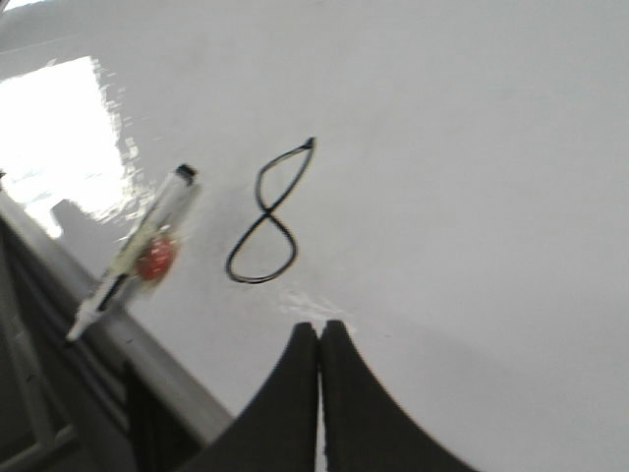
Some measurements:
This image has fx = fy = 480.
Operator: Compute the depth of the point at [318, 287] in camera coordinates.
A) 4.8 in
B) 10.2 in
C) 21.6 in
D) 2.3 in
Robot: B) 10.2 in
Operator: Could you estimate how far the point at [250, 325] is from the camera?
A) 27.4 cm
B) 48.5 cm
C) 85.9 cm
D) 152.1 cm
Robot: A) 27.4 cm
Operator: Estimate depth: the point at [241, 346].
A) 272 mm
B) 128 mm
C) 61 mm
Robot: A) 272 mm
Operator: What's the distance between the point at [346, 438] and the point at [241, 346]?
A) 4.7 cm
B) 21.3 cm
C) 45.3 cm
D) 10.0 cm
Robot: B) 21.3 cm
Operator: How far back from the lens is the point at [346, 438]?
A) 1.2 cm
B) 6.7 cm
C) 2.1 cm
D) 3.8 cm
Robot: B) 6.7 cm
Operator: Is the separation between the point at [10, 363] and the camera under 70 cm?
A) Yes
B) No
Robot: B) No
